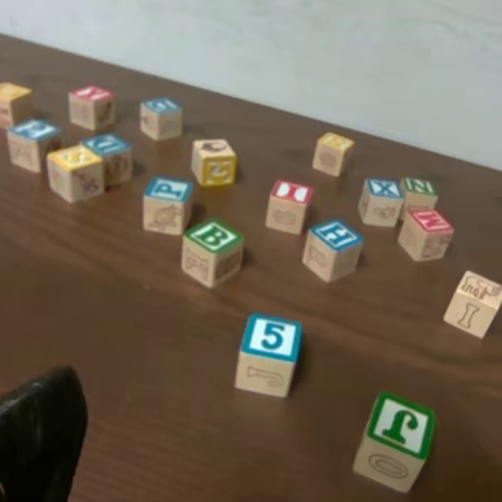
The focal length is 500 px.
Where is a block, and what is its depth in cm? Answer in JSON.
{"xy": [395, 445], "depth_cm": 23.4}
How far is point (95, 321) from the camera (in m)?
0.298
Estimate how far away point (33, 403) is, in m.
0.078
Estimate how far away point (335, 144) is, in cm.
49.2
